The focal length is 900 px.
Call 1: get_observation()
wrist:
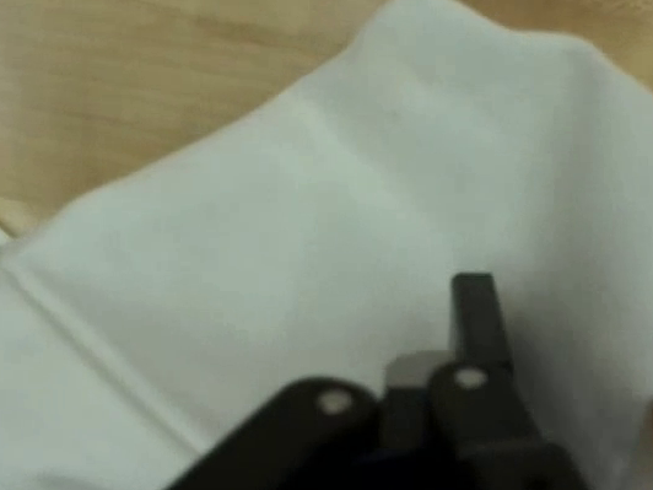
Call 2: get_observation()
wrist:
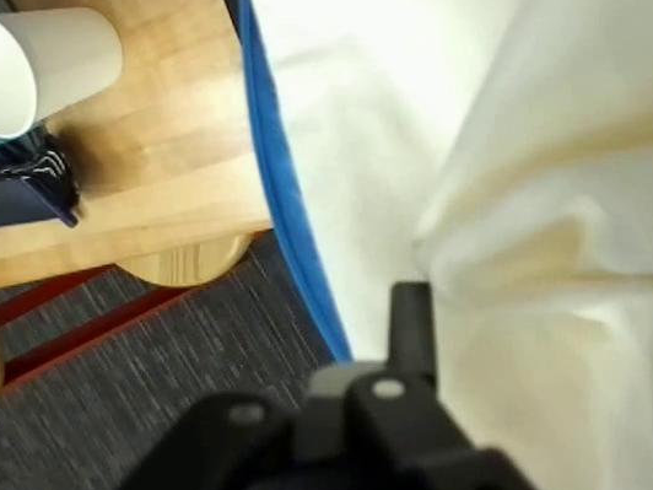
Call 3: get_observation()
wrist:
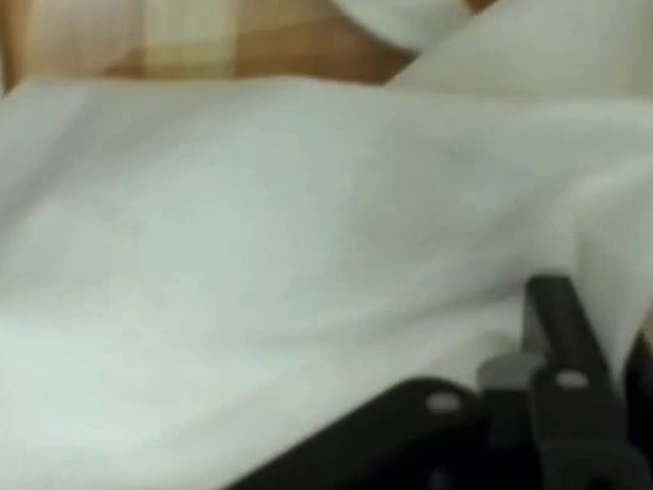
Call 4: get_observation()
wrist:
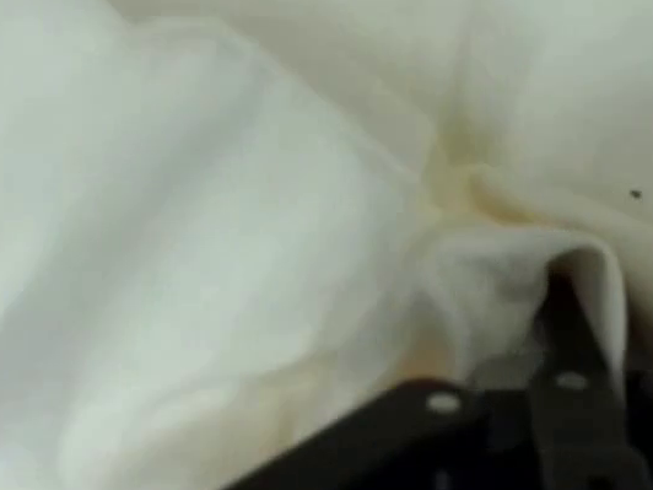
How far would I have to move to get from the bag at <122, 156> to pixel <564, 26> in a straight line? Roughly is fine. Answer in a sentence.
I get 4 inches.
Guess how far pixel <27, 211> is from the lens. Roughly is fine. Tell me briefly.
About 8 inches from the camera.
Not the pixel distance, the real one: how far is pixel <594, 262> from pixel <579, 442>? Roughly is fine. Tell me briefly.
About 2 inches apart.
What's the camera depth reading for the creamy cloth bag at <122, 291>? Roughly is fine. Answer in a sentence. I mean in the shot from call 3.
I'd estimate 7 inches.
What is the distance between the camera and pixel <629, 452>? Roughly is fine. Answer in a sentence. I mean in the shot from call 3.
Its depth is about 4 inches.
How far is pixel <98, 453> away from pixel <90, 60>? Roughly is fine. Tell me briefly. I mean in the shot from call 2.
Roughly 102 inches.
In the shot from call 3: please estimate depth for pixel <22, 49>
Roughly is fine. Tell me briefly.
Looks like 11 inches.
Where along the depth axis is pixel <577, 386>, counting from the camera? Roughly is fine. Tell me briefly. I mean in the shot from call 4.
Approximately 5 inches.
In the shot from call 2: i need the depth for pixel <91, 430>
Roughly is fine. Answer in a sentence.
The camera is 118 inches from pixel <91, 430>.
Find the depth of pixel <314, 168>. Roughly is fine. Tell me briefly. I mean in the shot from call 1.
Roughly 8 inches from the viewpoint.
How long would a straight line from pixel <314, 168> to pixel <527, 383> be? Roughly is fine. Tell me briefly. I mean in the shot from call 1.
~3 inches
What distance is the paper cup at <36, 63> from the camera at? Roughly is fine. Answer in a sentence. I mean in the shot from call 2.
The paper cup at <36, 63> sits about 24 inches away.
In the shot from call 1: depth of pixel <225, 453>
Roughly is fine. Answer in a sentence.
I'd estimate 4 inches.
